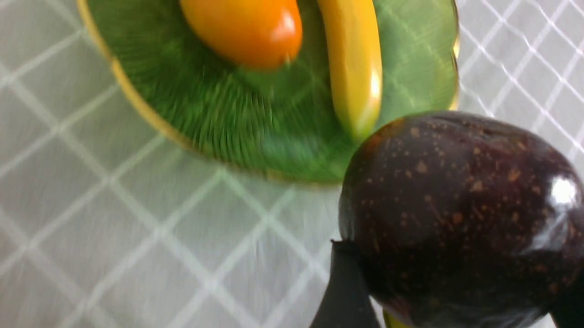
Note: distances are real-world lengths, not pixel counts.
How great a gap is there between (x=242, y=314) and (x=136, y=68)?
158mm

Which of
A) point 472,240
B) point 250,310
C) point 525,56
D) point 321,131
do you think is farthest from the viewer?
point 525,56

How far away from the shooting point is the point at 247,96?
0.267m

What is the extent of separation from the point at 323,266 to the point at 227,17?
16.5 cm

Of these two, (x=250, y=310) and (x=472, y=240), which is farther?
(x=250, y=310)

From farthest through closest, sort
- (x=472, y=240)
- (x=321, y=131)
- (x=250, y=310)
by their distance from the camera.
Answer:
1. (x=321, y=131)
2. (x=250, y=310)
3. (x=472, y=240)

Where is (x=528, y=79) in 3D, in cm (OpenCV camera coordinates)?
(22.4, -8.6, 39.8)

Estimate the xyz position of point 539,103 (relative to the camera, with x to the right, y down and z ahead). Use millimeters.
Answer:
(231, -62, 390)

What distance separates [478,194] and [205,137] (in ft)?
0.610

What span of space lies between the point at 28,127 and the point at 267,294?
16.7 cm

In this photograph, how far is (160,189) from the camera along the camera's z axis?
0.808 feet

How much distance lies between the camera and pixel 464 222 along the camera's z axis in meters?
0.090

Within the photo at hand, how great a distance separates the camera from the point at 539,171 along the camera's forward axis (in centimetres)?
9.2

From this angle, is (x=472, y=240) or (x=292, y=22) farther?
(x=292, y=22)

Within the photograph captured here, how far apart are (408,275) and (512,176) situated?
32 mm

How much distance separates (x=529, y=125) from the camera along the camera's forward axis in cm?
37.4

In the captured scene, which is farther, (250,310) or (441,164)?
(250,310)

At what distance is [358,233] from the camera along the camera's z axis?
108 millimetres

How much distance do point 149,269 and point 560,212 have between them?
200 mm

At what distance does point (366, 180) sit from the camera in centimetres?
11.0

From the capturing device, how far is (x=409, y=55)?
0.318 m

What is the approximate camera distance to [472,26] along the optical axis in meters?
0.400

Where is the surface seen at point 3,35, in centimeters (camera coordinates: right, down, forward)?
(-17.7, -8.1, 24.9)
